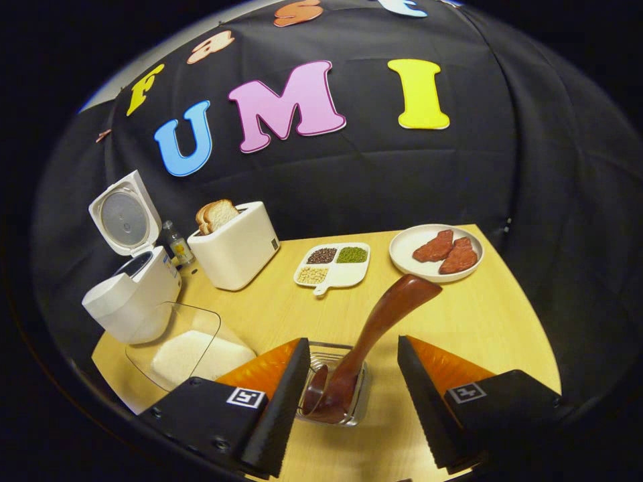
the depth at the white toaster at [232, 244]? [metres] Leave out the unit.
0.455
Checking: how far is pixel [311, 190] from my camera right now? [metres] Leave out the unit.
0.669
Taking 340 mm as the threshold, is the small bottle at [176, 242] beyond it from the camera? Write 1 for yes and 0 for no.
1
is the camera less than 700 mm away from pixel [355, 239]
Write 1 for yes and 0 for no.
1
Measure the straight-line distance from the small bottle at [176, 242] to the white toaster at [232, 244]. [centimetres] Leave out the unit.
38.7
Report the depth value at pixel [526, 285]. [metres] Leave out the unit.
0.498
